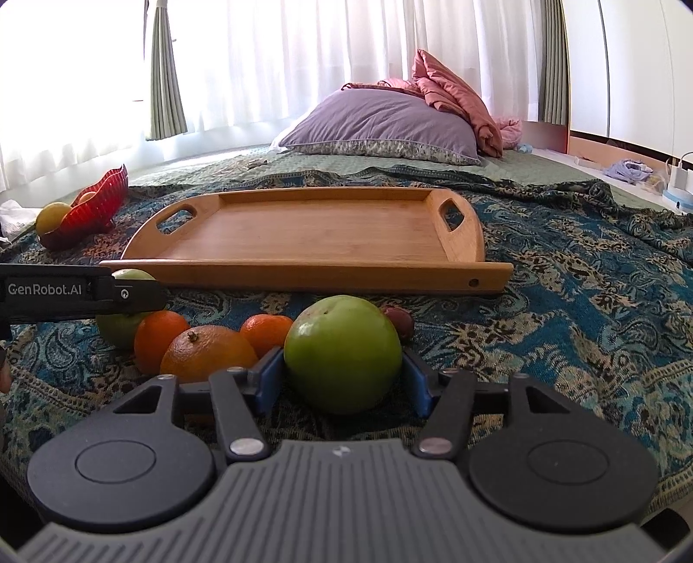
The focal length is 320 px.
In this photo, does the spot at pixel 179,46 lie less than 3 meters from the point the shot was taken from? Return a boolean. Answer: True
Range to the spot at pixel 250,175 in m? Roughly is fine. Digits only. Answer: 0.8
What is the distance between the spot at pixel 355,64 and the spot at pixel 507,120, measured point to point in m? Roughly is fine. Digits only. Answer: 0.8
Looking from the camera, how much further away is the spot at pixel 283,67 than the spot at pixel 507,120 in m? Roughly is fine. Digits only. Answer: 0.3
How far off is the spot at pixel 413,103 from the spot at pixel 194,143 in m? Roughly is fine. Digits only. Answer: 1.4
what is distance of the spot at pixel 413,103 to the camera
Report lengths in m. Roughly is fine. Digits only. Answer: 1.0
does the spot at pixel 355,64 sit further than 2 meters away from the lens
Return a boolean. Answer: False
camera to the spot at pixel 194,143 distance pls
Report lengths in m. Roughly is fine. Digits only. Answer: 1.7
